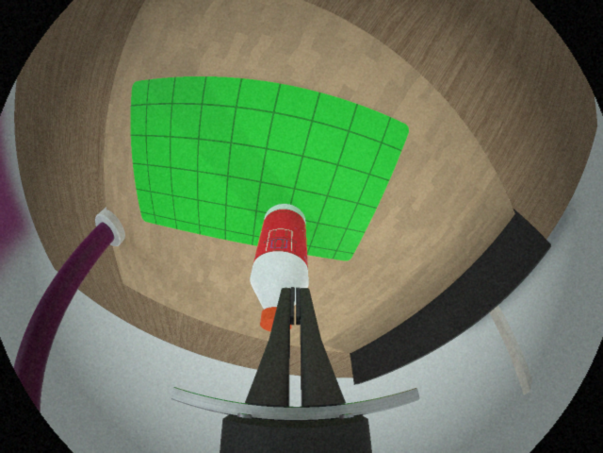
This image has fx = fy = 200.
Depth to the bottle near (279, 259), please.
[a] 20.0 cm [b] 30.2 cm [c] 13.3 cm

[a] 20.0 cm

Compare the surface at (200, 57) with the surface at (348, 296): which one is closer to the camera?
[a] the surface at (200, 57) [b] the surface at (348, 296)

[a] the surface at (200, 57)

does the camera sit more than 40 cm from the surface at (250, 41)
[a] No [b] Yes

[a] No

